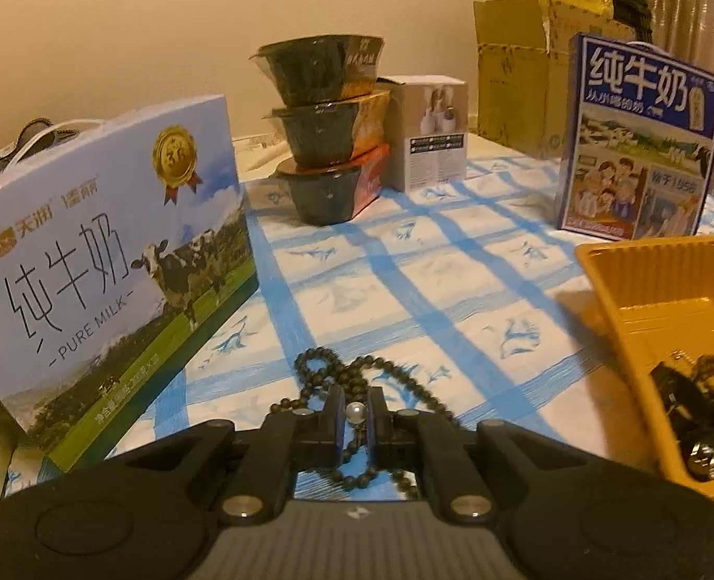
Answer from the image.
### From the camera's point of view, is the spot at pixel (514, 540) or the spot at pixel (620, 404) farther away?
the spot at pixel (620, 404)

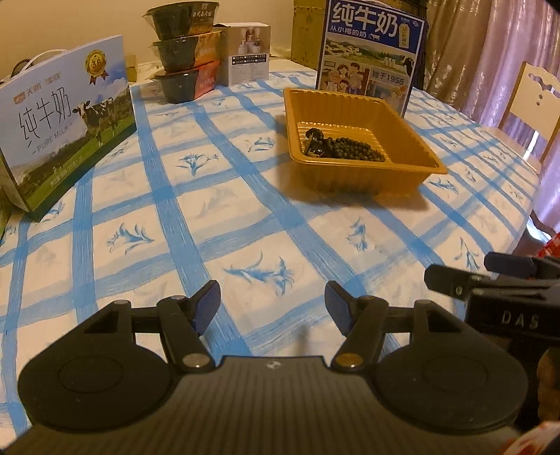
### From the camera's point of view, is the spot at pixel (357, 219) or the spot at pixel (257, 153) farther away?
the spot at pixel (257, 153)

